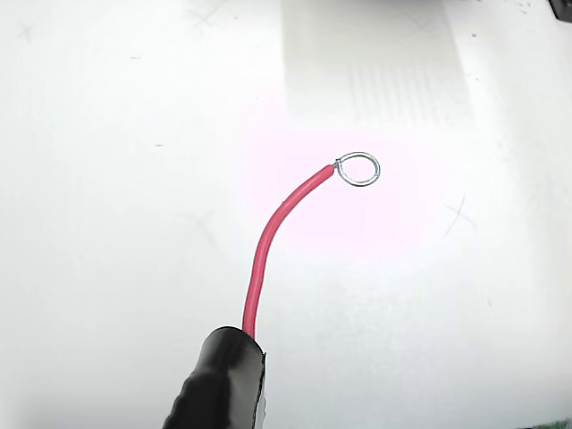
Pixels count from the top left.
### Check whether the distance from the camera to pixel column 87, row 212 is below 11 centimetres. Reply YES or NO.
NO

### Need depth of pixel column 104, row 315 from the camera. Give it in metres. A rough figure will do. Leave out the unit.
0.23

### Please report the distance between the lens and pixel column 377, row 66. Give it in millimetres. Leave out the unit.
288

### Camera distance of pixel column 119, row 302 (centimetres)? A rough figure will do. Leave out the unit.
23

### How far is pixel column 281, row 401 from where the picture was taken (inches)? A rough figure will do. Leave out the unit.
8

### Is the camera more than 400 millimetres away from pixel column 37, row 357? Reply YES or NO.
NO

